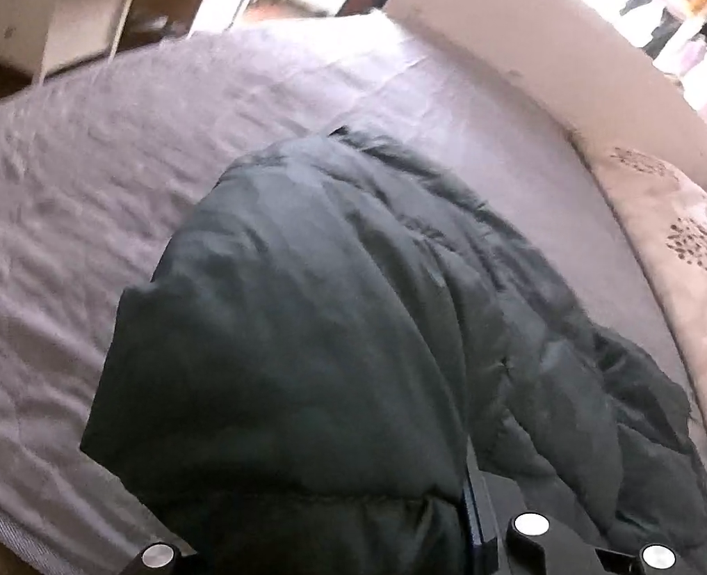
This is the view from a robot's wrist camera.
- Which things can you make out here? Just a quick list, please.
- Dark quilted item, greyish-purple sheet, patterned fabric, gripper parts
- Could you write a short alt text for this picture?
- A robot gripper's view of a dark puffy item lying on a greyish-purple sheet.
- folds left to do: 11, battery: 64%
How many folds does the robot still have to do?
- The robot still has 11 folds to do.
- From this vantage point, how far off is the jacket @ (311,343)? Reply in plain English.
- Roughly 3.2 inches.
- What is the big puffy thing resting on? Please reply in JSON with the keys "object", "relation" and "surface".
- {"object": "dark quilted item", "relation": "on", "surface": "greyish-purple sheet"}
